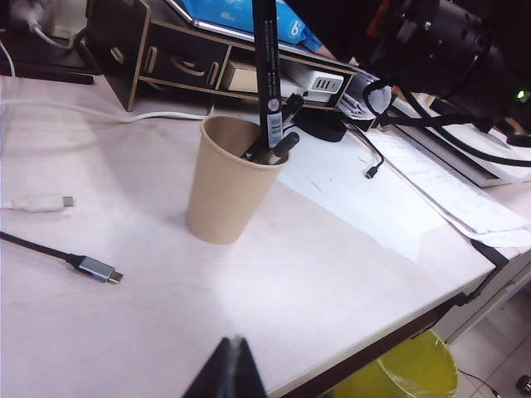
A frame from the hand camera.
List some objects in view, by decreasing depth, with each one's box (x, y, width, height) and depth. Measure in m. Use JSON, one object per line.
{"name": "black round object", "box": [292, 109, 55, 34], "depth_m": 0.628}
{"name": "white power strip", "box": [284, 63, 59, 31], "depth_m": 0.580}
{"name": "white paper sheet", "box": [278, 129, 168, 132], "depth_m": 0.526}
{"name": "white USB cable", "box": [30, 23, 44, 28], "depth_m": 0.479}
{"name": "blue plastic package", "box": [183, 0, 124, 45], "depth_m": 0.450}
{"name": "black desk organizer", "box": [86, 0, 271, 111], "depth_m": 0.416}
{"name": "black marker pen", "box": [282, 94, 22, 30], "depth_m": 0.290}
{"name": "brown paper cup", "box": [187, 116, 101, 129], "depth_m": 0.289}
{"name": "white USB cable", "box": [1, 194, 73, 19], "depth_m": 0.283}
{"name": "black marker pen", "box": [261, 132, 39, 33], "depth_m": 0.275}
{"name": "black marker pen", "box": [252, 0, 31, 148], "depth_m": 0.243}

